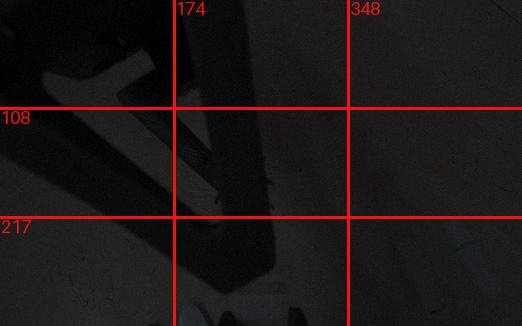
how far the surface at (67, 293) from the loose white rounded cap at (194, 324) 4.0in.
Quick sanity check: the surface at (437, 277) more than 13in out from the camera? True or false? False.
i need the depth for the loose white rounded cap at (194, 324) 7.5in.
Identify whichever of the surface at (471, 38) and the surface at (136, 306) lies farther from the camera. The surface at (471, 38).
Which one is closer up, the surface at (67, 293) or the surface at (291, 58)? The surface at (67, 293).
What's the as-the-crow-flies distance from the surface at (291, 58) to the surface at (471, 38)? 9.9in.
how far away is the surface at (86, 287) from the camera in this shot 8.0in.
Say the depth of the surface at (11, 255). 8.3in.
